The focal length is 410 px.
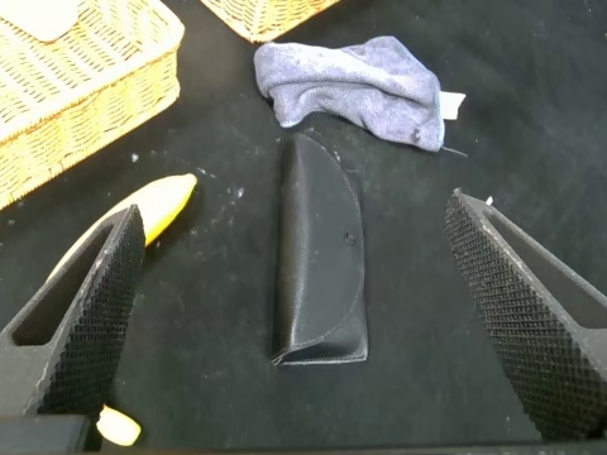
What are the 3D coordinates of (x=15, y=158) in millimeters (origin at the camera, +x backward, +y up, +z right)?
(-255, 47, -194)

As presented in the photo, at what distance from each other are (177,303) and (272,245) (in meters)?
0.09

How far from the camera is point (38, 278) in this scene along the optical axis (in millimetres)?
262

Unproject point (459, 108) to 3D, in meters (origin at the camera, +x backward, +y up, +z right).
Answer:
(-0.452, 0.127, 0.165)

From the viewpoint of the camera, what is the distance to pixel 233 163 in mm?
345

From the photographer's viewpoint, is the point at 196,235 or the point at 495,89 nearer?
the point at 196,235

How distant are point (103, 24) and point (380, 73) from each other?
262mm

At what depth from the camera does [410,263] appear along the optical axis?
35.0 centimetres

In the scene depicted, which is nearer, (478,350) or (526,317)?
(526,317)

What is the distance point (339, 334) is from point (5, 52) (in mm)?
363

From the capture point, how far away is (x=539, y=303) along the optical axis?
8.6 cm

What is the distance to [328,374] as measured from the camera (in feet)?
0.95

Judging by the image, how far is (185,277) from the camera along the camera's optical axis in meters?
0.29

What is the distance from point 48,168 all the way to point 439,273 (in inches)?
12.63

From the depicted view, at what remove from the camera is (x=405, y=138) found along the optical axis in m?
0.40

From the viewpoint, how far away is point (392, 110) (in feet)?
1.30

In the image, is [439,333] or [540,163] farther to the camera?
[540,163]

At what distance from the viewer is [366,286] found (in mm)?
330

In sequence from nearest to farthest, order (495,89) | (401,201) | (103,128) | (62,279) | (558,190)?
(62,279), (103,128), (401,201), (558,190), (495,89)

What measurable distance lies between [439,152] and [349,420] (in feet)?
0.87

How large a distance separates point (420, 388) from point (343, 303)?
0.09m

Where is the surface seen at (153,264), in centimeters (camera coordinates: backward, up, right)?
(-28.8, -2.7, -10.9)

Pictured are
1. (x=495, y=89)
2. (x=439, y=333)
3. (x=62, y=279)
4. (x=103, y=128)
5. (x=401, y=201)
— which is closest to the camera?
(x=62, y=279)
